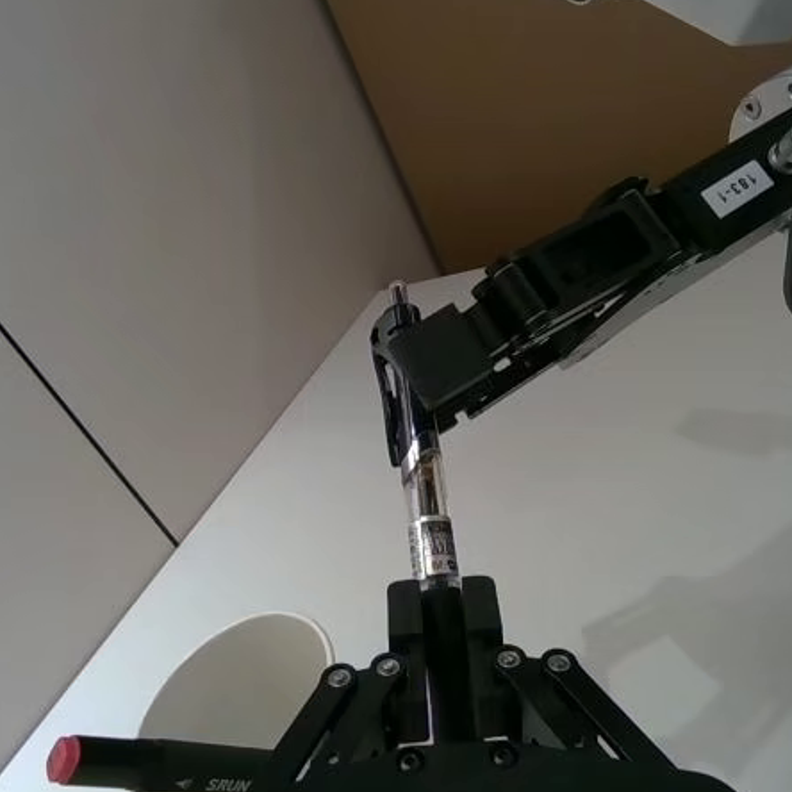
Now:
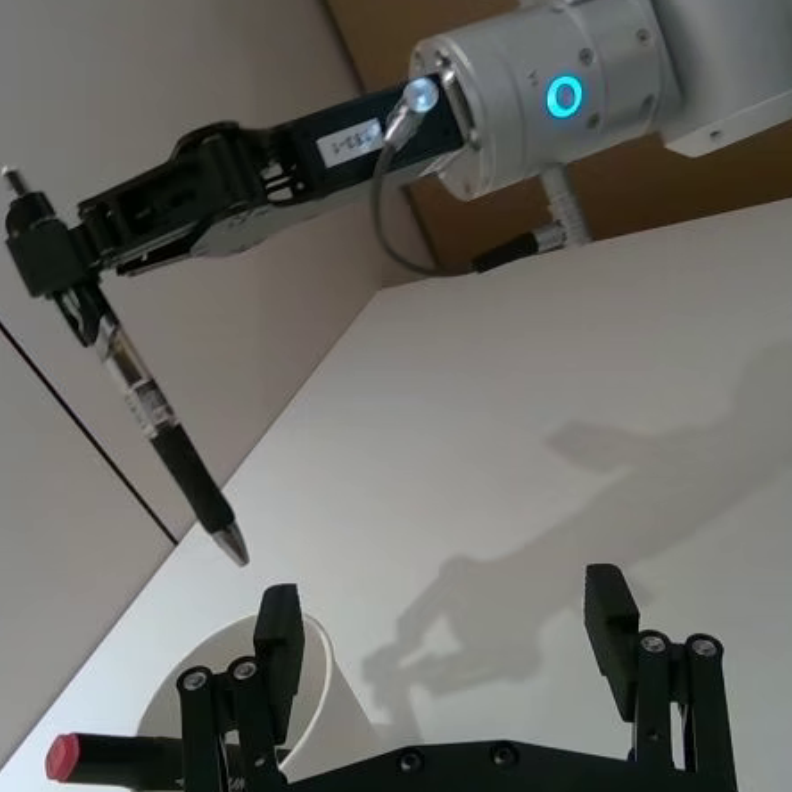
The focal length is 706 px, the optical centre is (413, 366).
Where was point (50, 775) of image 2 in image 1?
[52, 777]
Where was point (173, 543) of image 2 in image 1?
[174, 544]
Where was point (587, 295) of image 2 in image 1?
hidden
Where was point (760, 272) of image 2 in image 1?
[762, 271]
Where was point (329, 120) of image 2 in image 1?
moved
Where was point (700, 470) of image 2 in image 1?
[702, 469]
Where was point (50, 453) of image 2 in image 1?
[51, 455]
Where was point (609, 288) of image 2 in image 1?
hidden
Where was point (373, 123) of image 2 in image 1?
moved
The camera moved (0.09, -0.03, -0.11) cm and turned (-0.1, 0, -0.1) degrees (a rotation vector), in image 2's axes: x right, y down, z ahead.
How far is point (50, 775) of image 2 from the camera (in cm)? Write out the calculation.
Same point in image 1: (52, 777)
Lens distortion: small
With the camera's turn undone = (52, 777) rotated by (0.1, 0, 0.1) degrees = (52, 775)
Shift in x = 52 - 50 = 2 px, too small to triangulate
Depth ≈ 23.9 cm
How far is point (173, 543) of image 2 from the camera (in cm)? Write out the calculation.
Same point in image 1: (174, 544)
Lens distortion: small
With the camera's turn undone = (174, 544) rotated by (0.1, 0, 0.1) degrees = (174, 542)
Shift in x = 174 - 173 = 1 px, too small to triangulate
Depth ≈ 60.0 cm
